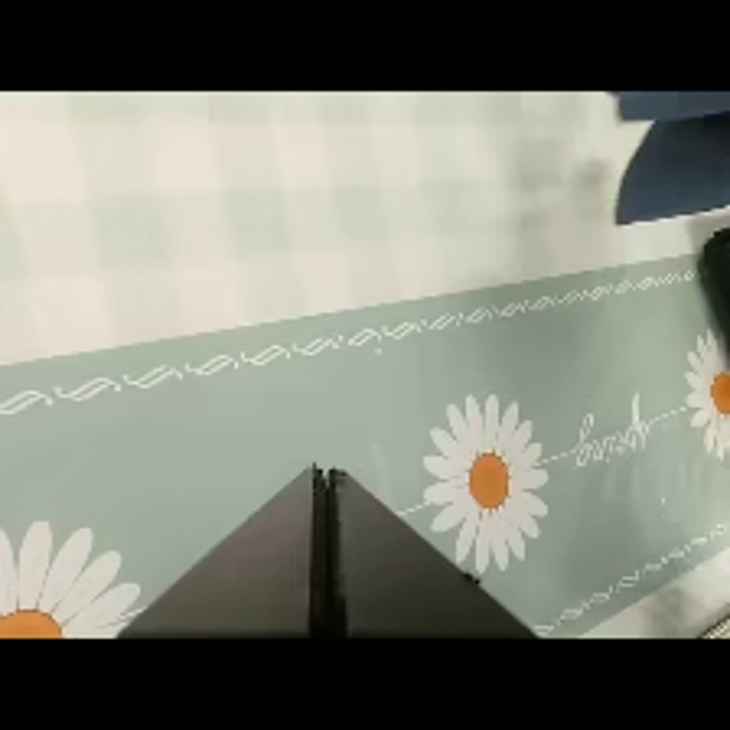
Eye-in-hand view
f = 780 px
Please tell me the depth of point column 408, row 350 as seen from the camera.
Roughly 51.1 centimeters from the viewpoint.
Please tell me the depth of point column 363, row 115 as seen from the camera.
Roughly 51.1 centimeters from the viewpoint.
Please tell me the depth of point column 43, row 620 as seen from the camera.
Roughly 36.5 centimeters from the viewpoint.
